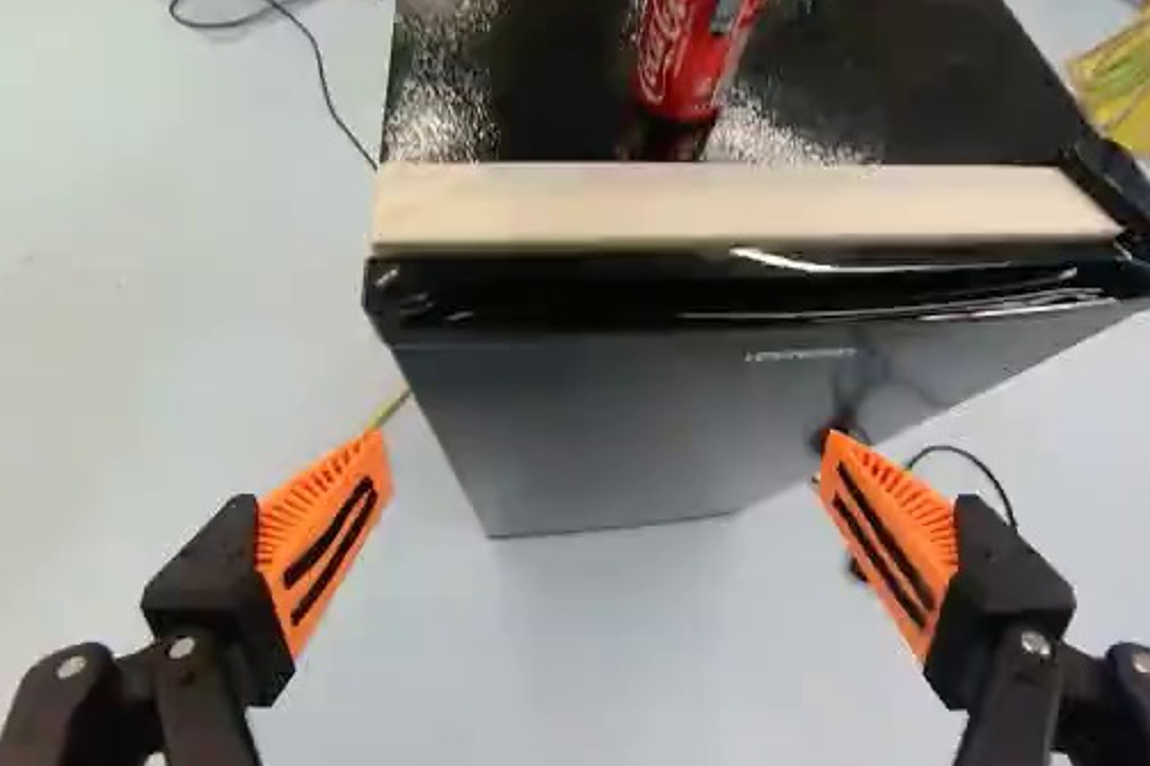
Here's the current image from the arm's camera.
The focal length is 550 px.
1. How long do you think the pale strip is? (in millimeters) Answer in a sentence.
In real life, the pale strip is about 433 mm long.
2. If I'm looking through this camera, how far away is the red can? (in millimeters) Answer in a sentence.
The red can lies at roughly 278 mm from the camera.
3. How far does the pale strip lie from the point of view of this shot? (in millimeters) Answer in a sentence.
The pale strip appears at a camera distance of 315 mm.
